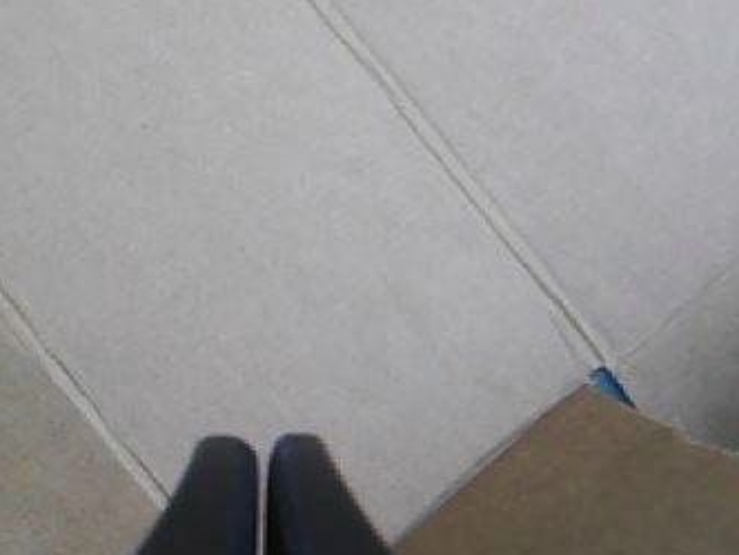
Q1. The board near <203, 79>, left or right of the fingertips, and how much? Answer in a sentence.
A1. The left-right offset of the board near <203, 79> with respect to the end effector is 11 mm to the left.

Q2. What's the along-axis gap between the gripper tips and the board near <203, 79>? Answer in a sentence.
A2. For the fingertips to be even with the board near <203, 79>, the arm must advance 147 mm.

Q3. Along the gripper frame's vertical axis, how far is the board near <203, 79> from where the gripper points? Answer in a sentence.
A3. Seen from the wrist camera, the board near <203, 79> sits off the gripper axis vertically, at 15 mm up.

